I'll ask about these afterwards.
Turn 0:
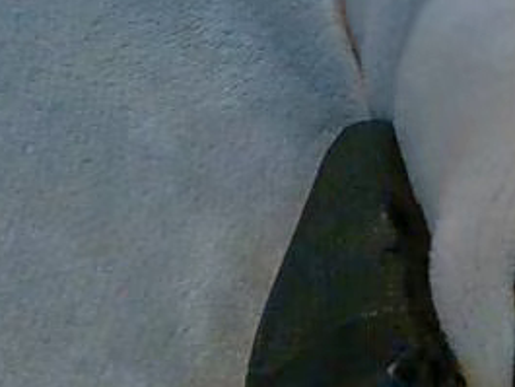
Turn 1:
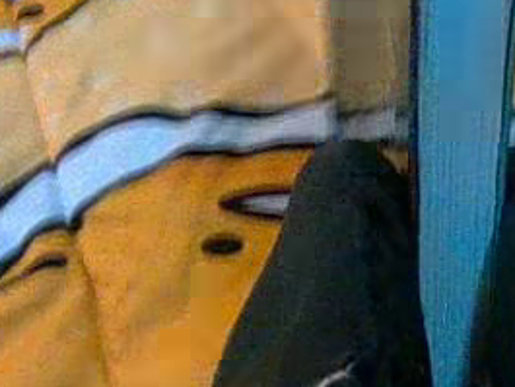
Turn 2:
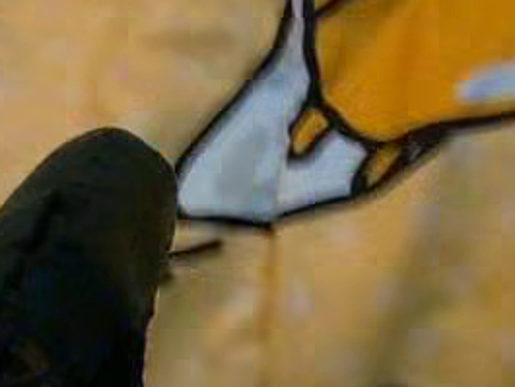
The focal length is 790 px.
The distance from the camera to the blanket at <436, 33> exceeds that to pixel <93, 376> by 0.21 m.
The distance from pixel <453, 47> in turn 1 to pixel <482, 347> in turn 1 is 0.03 m.
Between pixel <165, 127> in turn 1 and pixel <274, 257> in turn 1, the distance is 0.22 m.
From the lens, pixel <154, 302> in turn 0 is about 0.09 m away.
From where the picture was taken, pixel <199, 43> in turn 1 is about 0.33 m away.
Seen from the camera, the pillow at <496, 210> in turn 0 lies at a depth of 0.07 m.
